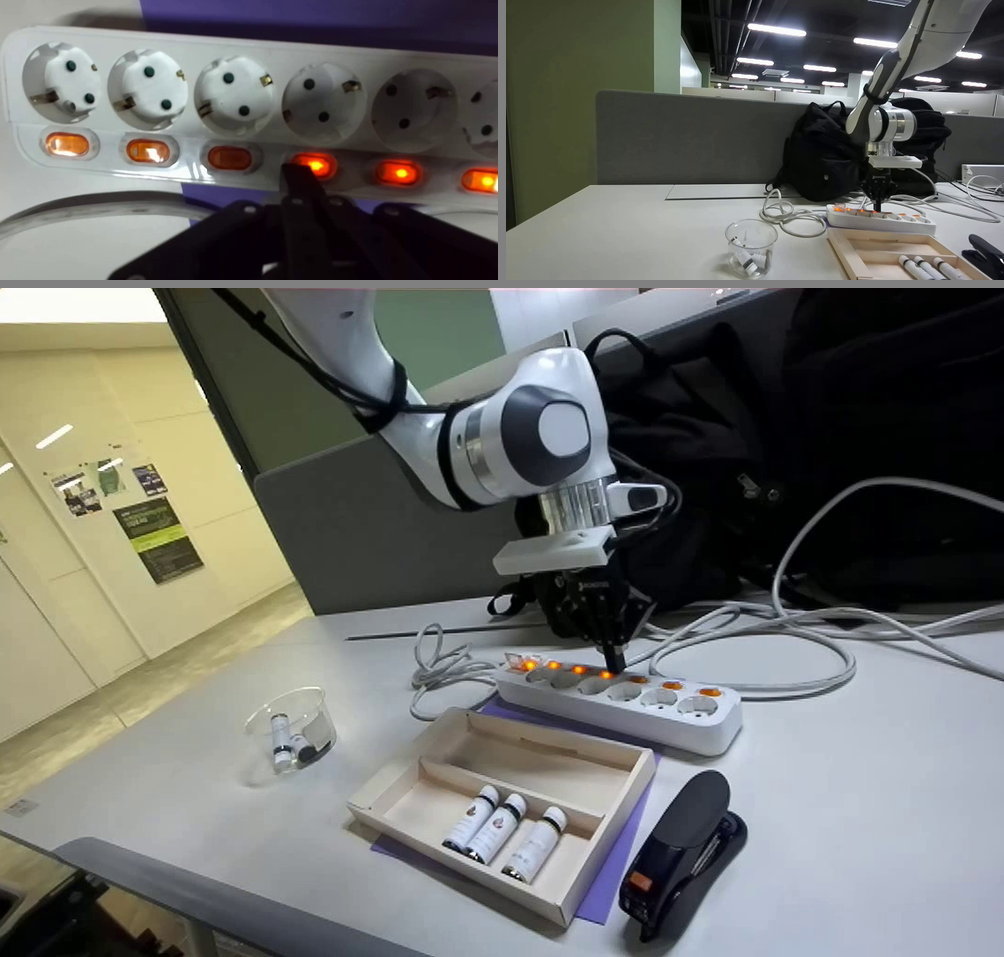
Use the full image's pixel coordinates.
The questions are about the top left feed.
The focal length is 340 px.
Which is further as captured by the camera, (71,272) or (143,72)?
(71,272)

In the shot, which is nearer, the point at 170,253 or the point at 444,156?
the point at 170,253

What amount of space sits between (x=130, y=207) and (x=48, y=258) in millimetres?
79

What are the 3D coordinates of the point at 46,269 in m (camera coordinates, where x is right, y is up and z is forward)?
(-0.141, -0.090, 0.229)

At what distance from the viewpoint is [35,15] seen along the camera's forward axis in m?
0.19

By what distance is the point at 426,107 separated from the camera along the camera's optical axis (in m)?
0.18

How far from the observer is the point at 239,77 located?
0.18 m

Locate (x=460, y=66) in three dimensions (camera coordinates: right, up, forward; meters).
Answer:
(0.095, 0.033, 0.159)

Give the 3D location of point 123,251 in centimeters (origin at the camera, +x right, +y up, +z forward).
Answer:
(-8.4, -7.5, 22.4)

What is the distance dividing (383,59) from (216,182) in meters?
0.10

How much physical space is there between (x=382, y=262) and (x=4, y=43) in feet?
0.60

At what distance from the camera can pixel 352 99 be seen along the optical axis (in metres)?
0.17

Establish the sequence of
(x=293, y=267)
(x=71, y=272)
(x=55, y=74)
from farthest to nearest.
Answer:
(x=71, y=272) → (x=55, y=74) → (x=293, y=267)

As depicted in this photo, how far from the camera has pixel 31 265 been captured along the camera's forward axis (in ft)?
0.75

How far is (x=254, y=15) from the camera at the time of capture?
0.623 ft

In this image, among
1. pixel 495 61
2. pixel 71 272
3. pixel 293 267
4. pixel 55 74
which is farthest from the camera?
pixel 71 272

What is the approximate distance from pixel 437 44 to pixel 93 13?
0.633 feet

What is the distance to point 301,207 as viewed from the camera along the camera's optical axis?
0.12 m

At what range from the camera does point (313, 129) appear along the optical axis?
0.18m

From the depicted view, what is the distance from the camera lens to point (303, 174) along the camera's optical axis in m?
0.15

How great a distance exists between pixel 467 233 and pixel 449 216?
11.7 centimetres

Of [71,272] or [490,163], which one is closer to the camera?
[490,163]

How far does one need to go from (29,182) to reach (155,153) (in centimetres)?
10.6
